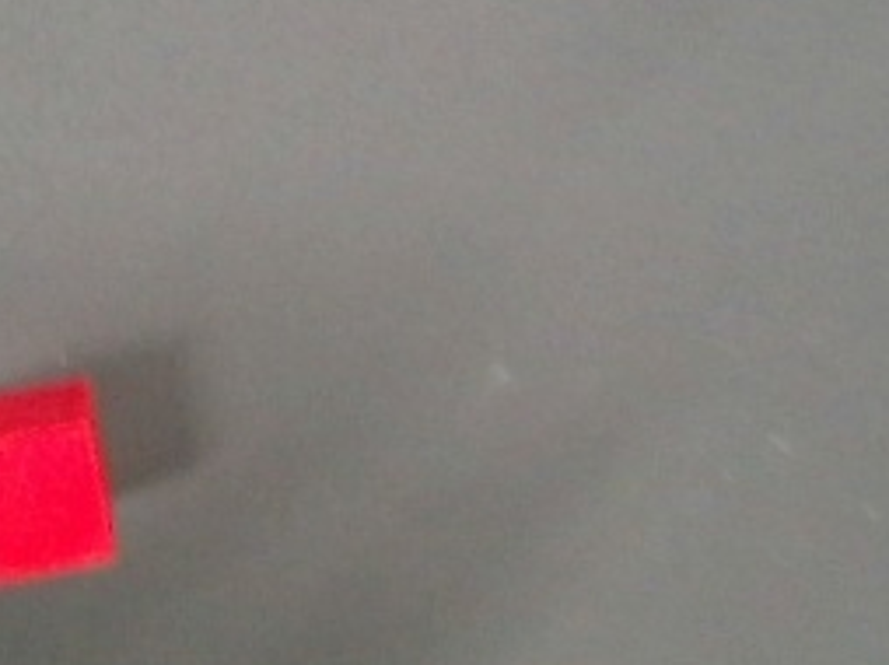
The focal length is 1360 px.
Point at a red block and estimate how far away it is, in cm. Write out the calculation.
Pixel: (22, 460)
Endpoints: (9, 393), (44, 575)
Size in pixels = √((44 − 9)² + (575 − 393)²) = 185 px
Physical size ≈ 4.4 cm
Distance = focal length × physical size / size in pixels = 1360 × 4.4 / 185 = 32.3 cm
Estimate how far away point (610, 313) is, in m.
0.354
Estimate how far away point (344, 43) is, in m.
0.326
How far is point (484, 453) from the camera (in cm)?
35.8
